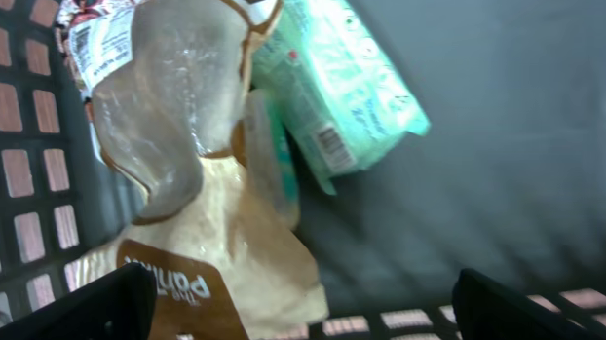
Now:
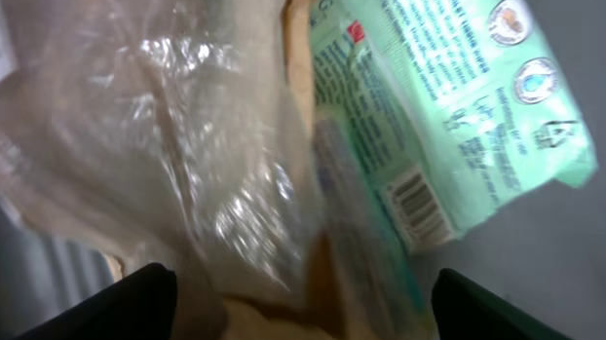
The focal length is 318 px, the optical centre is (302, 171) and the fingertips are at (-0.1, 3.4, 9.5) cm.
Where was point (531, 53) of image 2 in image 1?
[380, 63]
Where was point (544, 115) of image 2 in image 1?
[392, 93]
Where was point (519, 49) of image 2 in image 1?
[374, 61]
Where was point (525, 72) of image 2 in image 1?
[379, 72]
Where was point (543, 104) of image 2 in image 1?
[390, 88]
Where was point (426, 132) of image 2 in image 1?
[333, 104]
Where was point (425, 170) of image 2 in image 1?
[334, 124]
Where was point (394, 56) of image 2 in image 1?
[313, 66]
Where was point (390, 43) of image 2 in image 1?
[311, 60]
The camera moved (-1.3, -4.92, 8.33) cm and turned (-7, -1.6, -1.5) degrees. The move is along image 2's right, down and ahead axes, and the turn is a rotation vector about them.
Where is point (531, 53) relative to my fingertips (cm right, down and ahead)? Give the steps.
Match in image 1: (380, 63)
Lens distortion: small
Without the rotation = (380, 63) rotated by (7, 1.6, 1.5) degrees = (397, 19)
Shift in x = 397 - 531 = -134 px
Pixels from centre = 397 - 302 = 95 px
Depth = (focal length * move right - pixels from centre * move ahead) / shift = (318 * (-1.3) - 95 * 8.33) / (-134) = (-413.4 - 791.35) / (-134) = -1204.75 / (-134) = 9.0 cm
Right of the camera ~ 6.6 cm
Down from the camera ~ -3.4 cm
From the fingertips = (right, down, depth) - fingertips = (6.6, -3.4, 9.0) - (-0.1, 3.4, 9.5) = (6.7, -6.8, -0.5) cm
Between the fingers? no
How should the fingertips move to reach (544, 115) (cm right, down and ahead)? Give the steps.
Match in image 1: (392, 93)
Lens distortion: small
Without the rotation = (392, 93) rotated by (7, 1.6, 1.5) degrees = (408, 52)
Shift in x = 408 - 544 = -136 px
Pixels from centre = 408 - 302 = 106 px
Depth = (focal length * move right - pixels from centre * move ahead) / shift = (318 * (-1.3) - 106 * 8.33) / (-136) = (-413.4 - 882.98) / (-136) = -1296.38 / (-136) = 9.5 cm
Right of the camera = (x - centre x) * depth / focal length = (544 - 302) * 9.5 / 318 = 7.2 cm
Down from the camera = (y - centre y) * depth / focal length = (115 - 171) * 9.5 / 318 = -1.7 cm
From the fingertips = (right, down, depth) - fingertips = (7.2, -1.7, 9.5) - (-0.1, 3.4, 9.5) = (7.3, -5.1, 0.0) cm
Between the fingers? no
